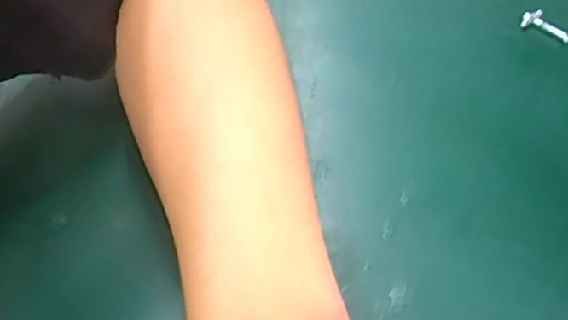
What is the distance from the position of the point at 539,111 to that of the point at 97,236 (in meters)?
0.244

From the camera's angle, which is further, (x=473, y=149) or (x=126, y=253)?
(x=473, y=149)

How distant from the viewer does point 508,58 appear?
331 millimetres

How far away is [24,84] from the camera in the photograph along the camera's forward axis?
0.321 meters

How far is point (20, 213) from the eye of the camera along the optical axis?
265mm

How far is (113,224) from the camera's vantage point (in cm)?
25.7

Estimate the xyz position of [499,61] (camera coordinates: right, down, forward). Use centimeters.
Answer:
(13.3, -6.1, 33.3)

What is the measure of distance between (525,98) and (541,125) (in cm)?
2.6

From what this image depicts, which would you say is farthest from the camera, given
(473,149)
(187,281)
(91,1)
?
(473,149)

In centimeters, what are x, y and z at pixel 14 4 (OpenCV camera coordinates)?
(-11.1, -6.4, 21.3)

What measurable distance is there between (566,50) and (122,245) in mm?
276

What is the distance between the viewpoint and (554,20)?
0.330 metres

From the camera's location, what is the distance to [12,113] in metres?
0.309

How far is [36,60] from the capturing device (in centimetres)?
24.0

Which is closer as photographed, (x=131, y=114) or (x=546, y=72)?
(x=131, y=114)

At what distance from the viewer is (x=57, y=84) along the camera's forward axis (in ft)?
1.056

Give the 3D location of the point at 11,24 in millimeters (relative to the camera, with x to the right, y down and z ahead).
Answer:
(-116, -58, 222)

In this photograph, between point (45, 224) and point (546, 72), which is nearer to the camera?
point (45, 224)

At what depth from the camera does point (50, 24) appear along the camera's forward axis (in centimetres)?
22.3

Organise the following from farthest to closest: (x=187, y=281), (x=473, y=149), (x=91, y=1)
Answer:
(x=473, y=149)
(x=91, y=1)
(x=187, y=281)

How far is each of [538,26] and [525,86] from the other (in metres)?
0.046

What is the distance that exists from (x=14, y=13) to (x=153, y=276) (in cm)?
12.8

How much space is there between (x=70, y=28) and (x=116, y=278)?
0.371ft
